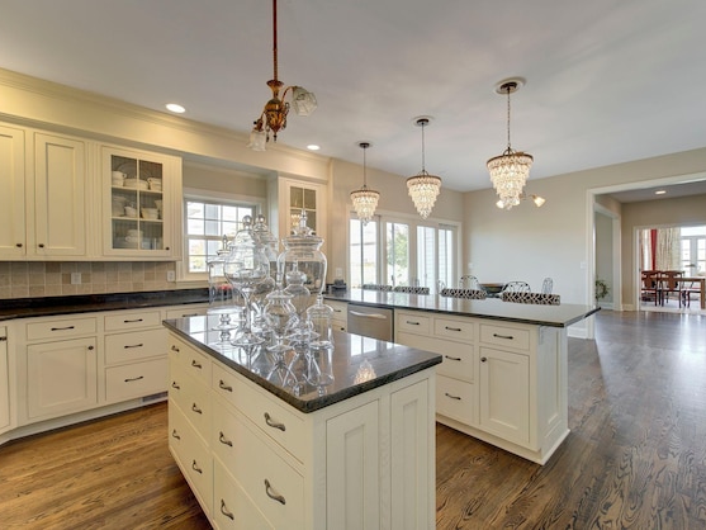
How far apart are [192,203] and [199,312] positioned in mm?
1365

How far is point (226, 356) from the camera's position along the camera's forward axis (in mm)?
1360

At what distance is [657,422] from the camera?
8.19ft

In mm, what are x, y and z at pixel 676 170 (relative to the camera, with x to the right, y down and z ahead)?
(4502, -1311, 4441)

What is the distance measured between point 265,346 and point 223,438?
1.31ft

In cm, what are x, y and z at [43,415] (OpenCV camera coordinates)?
(-237, 116, 268)

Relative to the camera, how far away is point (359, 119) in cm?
344

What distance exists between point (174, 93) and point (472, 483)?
3676 millimetres

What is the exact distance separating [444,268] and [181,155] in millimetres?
5047

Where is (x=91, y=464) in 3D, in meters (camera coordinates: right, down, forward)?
(-1.69, 1.30, 2.25)

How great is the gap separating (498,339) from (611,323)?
591 cm

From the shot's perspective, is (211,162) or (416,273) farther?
(416,273)

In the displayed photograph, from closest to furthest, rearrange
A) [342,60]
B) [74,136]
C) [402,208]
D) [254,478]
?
[254,478]
[342,60]
[74,136]
[402,208]

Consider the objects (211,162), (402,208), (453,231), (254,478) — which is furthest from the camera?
(453,231)

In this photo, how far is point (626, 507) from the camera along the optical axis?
1.68m

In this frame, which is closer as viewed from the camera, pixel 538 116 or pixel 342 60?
pixel 342 60

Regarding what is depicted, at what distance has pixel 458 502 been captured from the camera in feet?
5.84

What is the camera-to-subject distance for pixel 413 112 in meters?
3.27

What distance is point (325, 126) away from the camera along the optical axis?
11.8ft

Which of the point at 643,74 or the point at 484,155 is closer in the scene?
the point at 643,74

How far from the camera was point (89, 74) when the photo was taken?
2.66 m

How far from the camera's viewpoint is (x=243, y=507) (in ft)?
4.17

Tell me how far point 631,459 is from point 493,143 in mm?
3451
